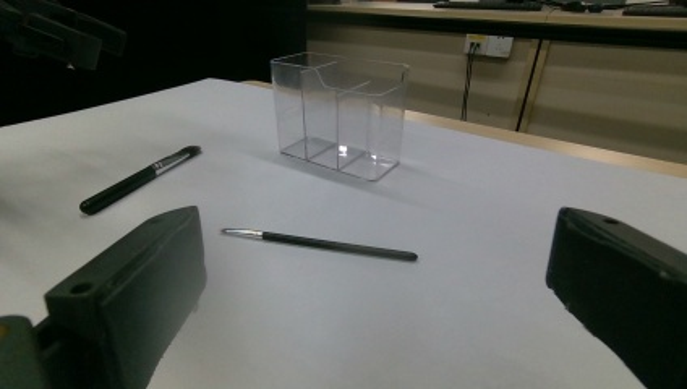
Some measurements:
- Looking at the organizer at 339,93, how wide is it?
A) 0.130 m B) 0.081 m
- A)
